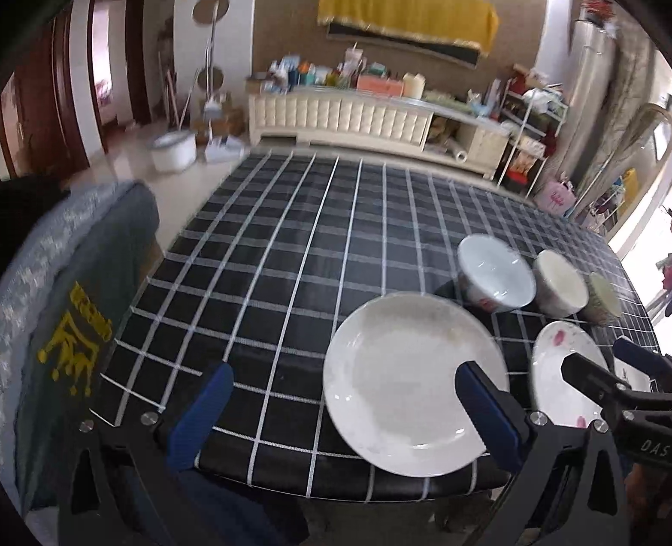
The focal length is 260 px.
Prompt: In this picture, how far from the camera is the spot at pixel (494, 84) in centimetres? No need to be exact. Reply in plain English.
Response: I'd say 127 cm.

Prompt: In this picture, how far from the camera is the spot at pixel (158, 144) in centimetres? No need to be exact. Reply in plain English.
Response: I'd say 115 cm.

Prompt: In this picture, how far from the camera is the spot at pixel (291, 334) in centimetres? No need to be exact. Reply in plain English.
Response: I'd say 26 cm.

Prompt: In this picture, how far from the camera is the spot at pixel (261, 289) in centimetres? No need to be exact. Reply in plain English.
Response: I'd say 29 cm.

Prompt: In this picture, how far from the camera is the spot at pixel (414, 126) in centimetres? No need to be exact. Reply in plain English.
Response: I'd say 140 cm.

Prompt: In this picture, how far from the camera is the spot at pixel (491, 450) in centimetres? No need to be exact. Reply in plain English.
Response: I'd say 7 cm.

Prompt: For this image, determine the depth of the spot at pixel (504, 167). I need it in centimetres. No need to be exact. Reply in plain English.
Response: Its depth is about 146 cm.

